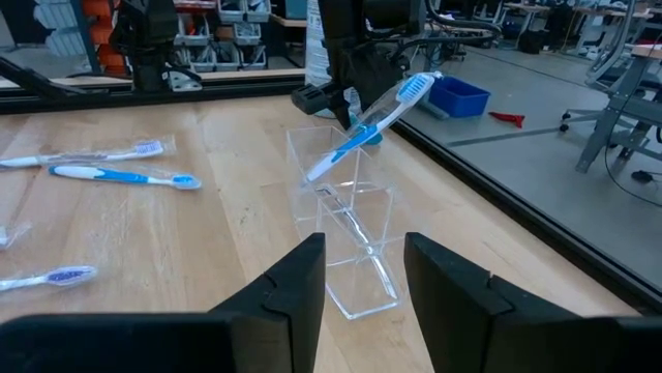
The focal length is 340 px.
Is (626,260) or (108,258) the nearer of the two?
(108,258)

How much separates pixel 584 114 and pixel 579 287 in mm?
3566

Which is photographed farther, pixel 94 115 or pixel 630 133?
pixel 630 133

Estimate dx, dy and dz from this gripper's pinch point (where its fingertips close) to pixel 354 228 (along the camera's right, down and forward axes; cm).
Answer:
(1.2, 2.3, 23.7)

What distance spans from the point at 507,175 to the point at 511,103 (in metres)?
1.698

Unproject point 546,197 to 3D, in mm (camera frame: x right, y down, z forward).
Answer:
(1309, 55, 2018)

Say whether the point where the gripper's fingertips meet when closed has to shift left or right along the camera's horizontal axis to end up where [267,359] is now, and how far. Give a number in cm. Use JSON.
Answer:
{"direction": "left", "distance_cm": 1.9}

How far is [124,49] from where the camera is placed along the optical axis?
531mm

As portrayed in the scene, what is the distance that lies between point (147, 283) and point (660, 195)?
2963mm

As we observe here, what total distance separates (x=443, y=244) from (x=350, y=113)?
0.242 m

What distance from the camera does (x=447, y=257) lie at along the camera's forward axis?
84mm

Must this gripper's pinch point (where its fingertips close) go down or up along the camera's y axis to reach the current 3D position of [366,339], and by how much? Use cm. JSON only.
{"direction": "down", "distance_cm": 9.2}

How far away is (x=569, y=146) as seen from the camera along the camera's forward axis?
106.02 inches

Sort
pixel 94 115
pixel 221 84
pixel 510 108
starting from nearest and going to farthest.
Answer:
1. pixel 94 115
2. pixel 221 84
3. pixel 510 108

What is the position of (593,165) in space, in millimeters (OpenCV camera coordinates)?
(1930, -171, 2438)

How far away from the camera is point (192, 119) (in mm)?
545

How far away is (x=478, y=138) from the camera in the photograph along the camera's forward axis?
2685 mm

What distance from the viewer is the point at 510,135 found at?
2807 millimetres

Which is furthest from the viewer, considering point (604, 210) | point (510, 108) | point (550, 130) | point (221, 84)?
point (510, 108)

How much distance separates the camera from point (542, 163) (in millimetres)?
2404

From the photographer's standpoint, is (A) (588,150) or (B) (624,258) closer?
(B) (624,258)

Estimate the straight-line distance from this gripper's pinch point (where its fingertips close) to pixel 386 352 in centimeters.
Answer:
16.2

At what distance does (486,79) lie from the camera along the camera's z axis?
13.613ft

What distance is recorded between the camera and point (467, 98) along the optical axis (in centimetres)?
292.5

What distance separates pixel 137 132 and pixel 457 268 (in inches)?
20.87

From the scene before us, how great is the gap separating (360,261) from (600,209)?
2262mm

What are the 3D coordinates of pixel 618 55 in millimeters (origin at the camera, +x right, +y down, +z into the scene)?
(2259, -1049, 2606)
